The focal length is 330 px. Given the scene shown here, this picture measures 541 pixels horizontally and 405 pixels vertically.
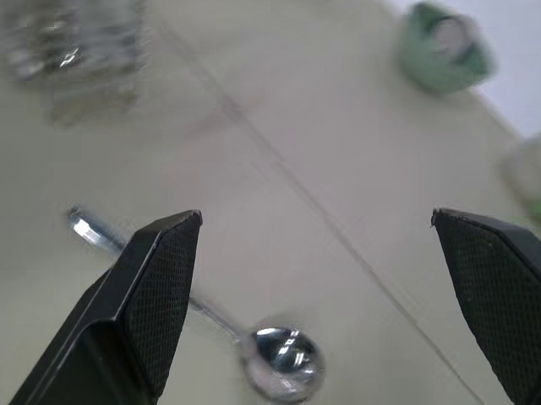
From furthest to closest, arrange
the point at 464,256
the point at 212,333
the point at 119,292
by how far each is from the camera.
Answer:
the point at 212,333 → the point at 464,256 → the point at 119,292

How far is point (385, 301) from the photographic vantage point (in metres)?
0.272

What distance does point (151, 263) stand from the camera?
6.8 centimetres

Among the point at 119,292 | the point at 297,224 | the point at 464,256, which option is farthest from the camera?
the point at 297,224

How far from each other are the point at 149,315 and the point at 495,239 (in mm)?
75

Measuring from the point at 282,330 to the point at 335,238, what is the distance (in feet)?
0.333

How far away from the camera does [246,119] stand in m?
0.321

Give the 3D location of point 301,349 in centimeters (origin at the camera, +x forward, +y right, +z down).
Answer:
(21.5, 2.3, 9.6)

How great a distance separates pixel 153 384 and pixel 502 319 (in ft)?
0.242

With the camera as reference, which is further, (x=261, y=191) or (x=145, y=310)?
(x=261, y=191)

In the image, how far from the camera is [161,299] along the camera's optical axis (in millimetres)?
71

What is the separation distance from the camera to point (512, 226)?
75 millimetres

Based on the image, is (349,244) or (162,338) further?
(349,244)

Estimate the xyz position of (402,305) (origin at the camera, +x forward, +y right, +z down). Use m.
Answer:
(0.275, 0.113, 0.086)

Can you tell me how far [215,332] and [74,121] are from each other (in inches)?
6.92

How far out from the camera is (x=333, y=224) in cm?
29.7

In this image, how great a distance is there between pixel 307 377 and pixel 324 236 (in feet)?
0.376

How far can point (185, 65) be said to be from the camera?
12.62 inches

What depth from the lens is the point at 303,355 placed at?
214 mm

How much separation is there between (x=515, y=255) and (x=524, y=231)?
1.0 centimetres

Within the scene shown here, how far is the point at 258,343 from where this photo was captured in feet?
0.678

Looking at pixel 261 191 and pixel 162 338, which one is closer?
pixel 162 338

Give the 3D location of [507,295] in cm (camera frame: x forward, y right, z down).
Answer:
(6.9, 5.0, 2.0)
